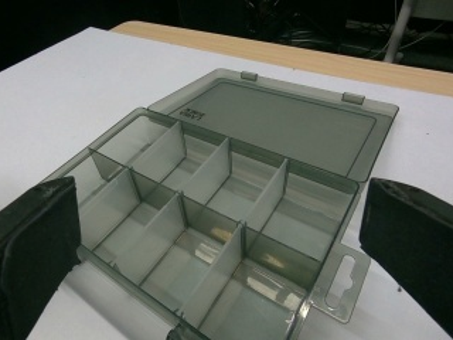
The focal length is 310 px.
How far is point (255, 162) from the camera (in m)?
0.24
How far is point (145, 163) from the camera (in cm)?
24.3
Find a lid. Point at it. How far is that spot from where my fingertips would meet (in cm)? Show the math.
Where the fingertips would meet: at (216, 193), depth ~ 11.2 cm
Lid: at (323, 126), depth ~ 29.3 cm
Ahead = object depth - fingertip depth = 29.3 - 11.2 = 18.1 cm
Right of the fingertips ~ 11.8 cm
Down from the fingertips ~ -5.0 cm
Straight-line distance = sqrt(ahead**2 + right**2 + down**2) = sqrt(18.1**2 + 11.8**2 + (-5.0)**2) = 22.2 cm
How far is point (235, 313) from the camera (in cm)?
18.4
